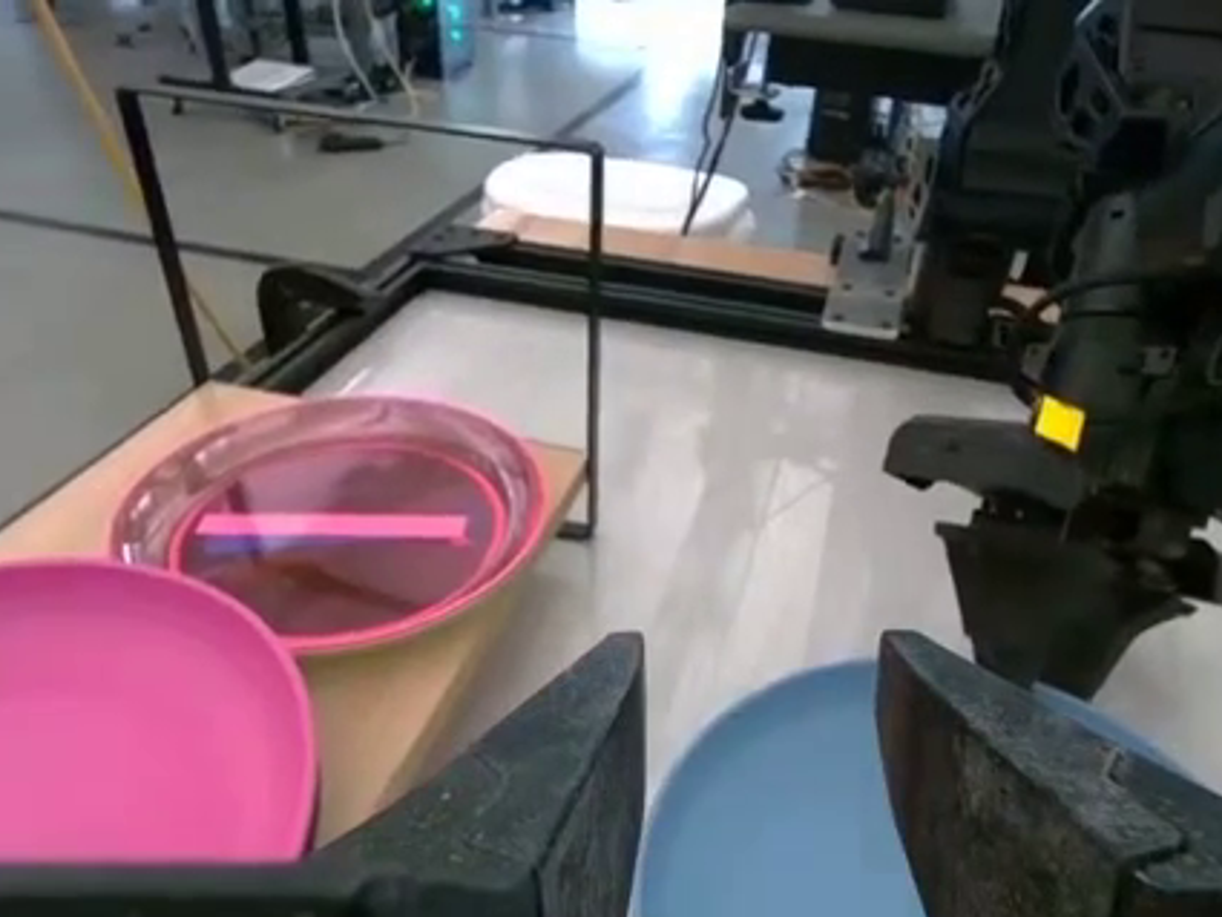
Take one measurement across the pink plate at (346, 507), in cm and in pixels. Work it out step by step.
Actual size ~ 15.7 cm
Edge pixels: (113, 524), (541, 524)
Size in the image = 541 - 113 = 428 px
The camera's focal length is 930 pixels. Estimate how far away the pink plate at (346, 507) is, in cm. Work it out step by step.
Distance from the camera = focal length * actual size / size in the image = 930 * 15.7 / 428 = 34.1 cm
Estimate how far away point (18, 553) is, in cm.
34.5
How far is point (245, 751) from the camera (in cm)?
25.5
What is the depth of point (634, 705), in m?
0.09
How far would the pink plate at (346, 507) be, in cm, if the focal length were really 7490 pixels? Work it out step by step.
Distance from the camera = focal length * actual size / size in the image = 7490 * 15.7 / 428 = 274.8 cm
